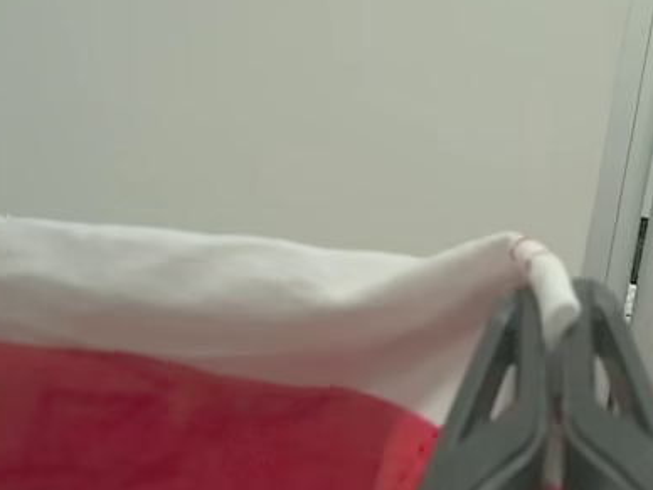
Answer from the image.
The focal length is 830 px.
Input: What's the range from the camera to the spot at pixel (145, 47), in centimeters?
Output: 78.0
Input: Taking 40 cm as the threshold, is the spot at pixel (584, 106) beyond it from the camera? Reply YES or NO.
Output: YES
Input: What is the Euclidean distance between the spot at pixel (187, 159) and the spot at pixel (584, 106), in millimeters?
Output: 339
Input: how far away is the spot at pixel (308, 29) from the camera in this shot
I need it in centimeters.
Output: 71.5
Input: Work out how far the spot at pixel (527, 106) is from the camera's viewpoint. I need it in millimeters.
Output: 630
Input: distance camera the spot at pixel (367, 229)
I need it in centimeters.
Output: 67.6
